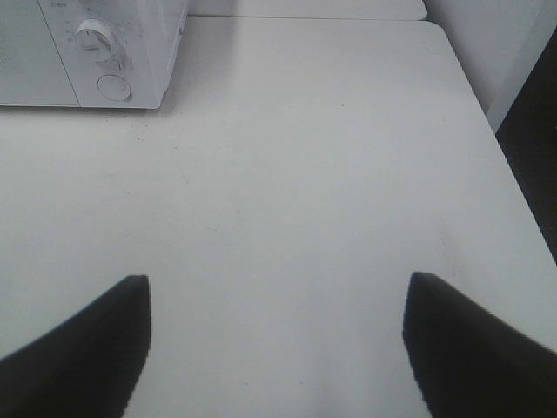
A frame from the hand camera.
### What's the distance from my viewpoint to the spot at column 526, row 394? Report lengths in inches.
Approximately 2.7 inches.

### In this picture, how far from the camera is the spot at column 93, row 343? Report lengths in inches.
Approximately 3.3 inches.

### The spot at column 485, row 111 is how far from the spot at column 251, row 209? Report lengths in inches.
Approximately 13.9 inches.

